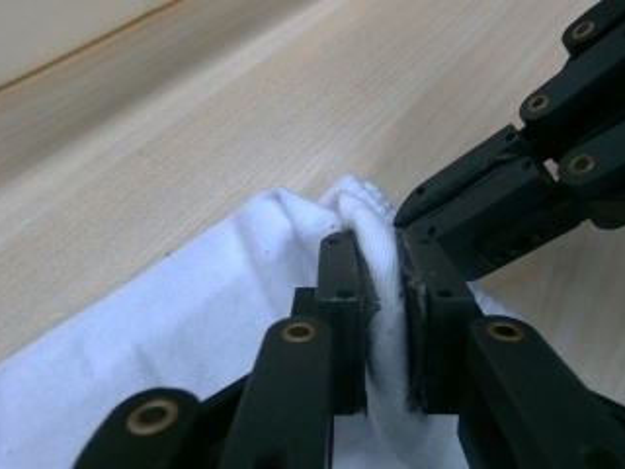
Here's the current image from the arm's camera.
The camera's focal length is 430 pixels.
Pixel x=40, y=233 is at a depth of 13.0 centimeters.
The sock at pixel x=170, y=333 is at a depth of 9.9 centimeters.
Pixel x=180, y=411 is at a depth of 5.7 centimeters.
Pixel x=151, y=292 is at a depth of 10.9 centimeters.
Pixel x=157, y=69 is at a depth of 15.9 centimeters.
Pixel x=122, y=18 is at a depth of 15.4 centimeters.
